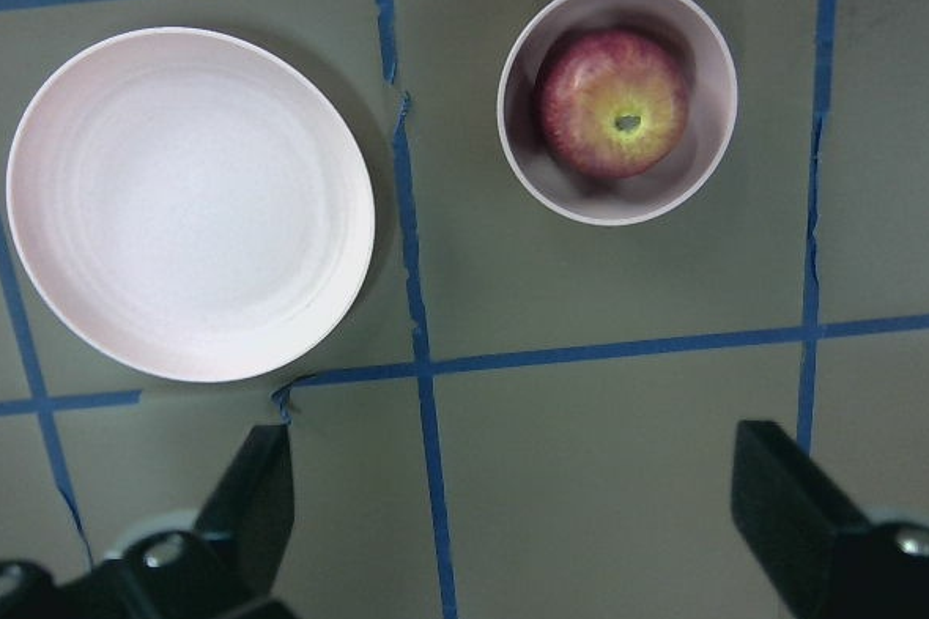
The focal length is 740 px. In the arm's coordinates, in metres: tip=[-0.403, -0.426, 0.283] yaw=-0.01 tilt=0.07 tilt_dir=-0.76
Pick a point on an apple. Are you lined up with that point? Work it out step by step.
Apple: at (610, 90)
Spot straight below the gripper: (462, 207)
Gap right in the picture: about 0.068 m
Gap up in the picture: about 0.068 m
Picture right, in the arm's axes = (cos(yaw), sin(yaw)) = (cos(-0.01), sin(-0.01)) = (1.000, -0.010)
Picture up, in the arm's axes = (-sin(yaw), cos(yaw)) = (0.010, 1.000)
Move = gap right * picture right + gap up * picture up = 0.068 * (1.000, -0.010) + 0.068 * (0.010, 1.000) = (0.069, 0.067) m
Target = tip + move = (-0.403, -0.426) + (0.069, 0.067) = (-0.334, -0.359) m
Length of the move = sqrt(0.069^2 + 0.067^2) = 0.096 m
Lined up (within 0.02 m)? 0.096 >= 0.02, so no
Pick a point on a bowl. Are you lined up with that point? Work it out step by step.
Bowl: at (644, 5)
Spot straight below the gripper: (462, 207)
Gap right in the picture: about 0.093 m
Gap up in the picture: about 0.108 m
Picture right, in the arm's axes = (cos(yaw), sin(yaw)) = (cos(-0.01), sin(-0.01)) = (1.000, -0.010)
Picture up, in the arm's axes = (-sin(yaw), cos(yaw)) = (0.010, 1.000)
Move = gap right * picture right + gap up * picture up = 0.093 * (1.000, -0.010) + 0.108 * (0.010, 1.000) = (0.094, 0.107) m
Target = tip + move = (-0.403, -0.426) + (0.094, 0.107) = (-0.309, -0.319) m
Length of the move = sqrt(0.094^2 + 0.107^2) = 0.142 m
Lined up (within 0.02 m)? 0.142 >= 0.02, so no
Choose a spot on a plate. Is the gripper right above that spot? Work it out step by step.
Plate: at (189, 200)
Spot straight below the gripper: (462, 207)
Gap right in the picture: about -0.156 m
Gap up in the picture: about 0.009 m
Picture right, in the arm's axes = (cos(yaw), sin(yaw)) = (cos(-0.01), sin(-0.01)) = (1.000, -0.010)
Picture up, in the arm's axes = (-sin(yaw), cos(yaw)) = (0.010, 1.000)
Move = gap right * picture right + gap up * picture up = -0.156 * (1.000, -0.010) + 0.009 * (0.010, 1.000) = (-0.156, 0.011) m
Target = tip + move = (-0.403, -0.426) + (-0.156, 0.011) = (-0.559, -0.415) m
Length of the move = sqrt((-0.156)^2 + 0.011^2) = 0.156 m
Lined up (within 0.02 m)? 0.156 >= 0.02, so no
